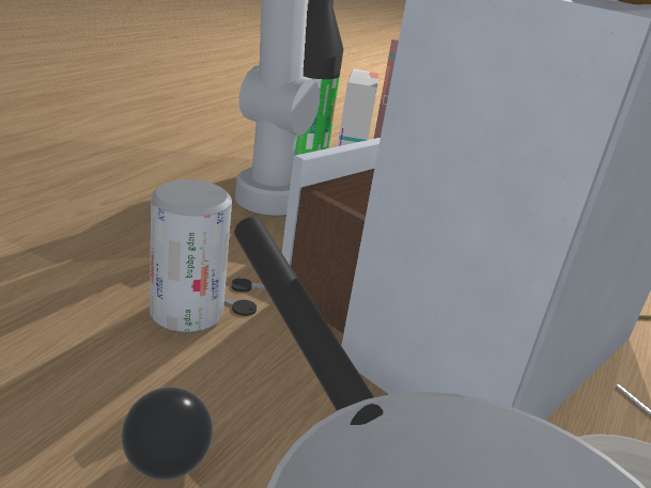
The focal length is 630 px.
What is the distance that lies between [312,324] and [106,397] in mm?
196

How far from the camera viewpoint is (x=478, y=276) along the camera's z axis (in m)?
0.428

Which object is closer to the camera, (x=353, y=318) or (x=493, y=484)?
(x=493, y=484)

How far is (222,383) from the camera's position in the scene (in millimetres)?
503

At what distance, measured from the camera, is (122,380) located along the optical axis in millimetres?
490

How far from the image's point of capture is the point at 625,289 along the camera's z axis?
53.3 centimetres

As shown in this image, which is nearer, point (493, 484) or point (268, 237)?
point (493, 484)

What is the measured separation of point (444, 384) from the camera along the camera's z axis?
475mm

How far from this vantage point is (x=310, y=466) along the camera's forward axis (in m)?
0.324

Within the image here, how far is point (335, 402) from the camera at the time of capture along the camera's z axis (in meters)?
0.346

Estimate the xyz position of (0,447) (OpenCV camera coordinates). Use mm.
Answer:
(-216, 136, 418)

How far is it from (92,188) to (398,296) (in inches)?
18.53

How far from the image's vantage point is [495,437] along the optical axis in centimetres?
35.7

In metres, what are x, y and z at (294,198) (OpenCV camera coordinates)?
(-0.028, -0.041, 0.564)

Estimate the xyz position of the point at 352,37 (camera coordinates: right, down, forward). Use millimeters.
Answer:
(86, -667, 2024)

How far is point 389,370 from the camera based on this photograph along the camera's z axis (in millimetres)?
512

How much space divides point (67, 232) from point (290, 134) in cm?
27.5

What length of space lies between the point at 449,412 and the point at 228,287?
0.323 meters

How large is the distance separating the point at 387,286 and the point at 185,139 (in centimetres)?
59.6

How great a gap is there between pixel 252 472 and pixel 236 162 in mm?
575

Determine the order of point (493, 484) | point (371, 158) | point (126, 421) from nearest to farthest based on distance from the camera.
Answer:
1. point (493, 484)
2. point (126, 421)
3. point (371, 158)

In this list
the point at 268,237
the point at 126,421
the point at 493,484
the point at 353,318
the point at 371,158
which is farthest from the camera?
the point at 371,158

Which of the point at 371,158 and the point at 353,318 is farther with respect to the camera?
the point at 371,158
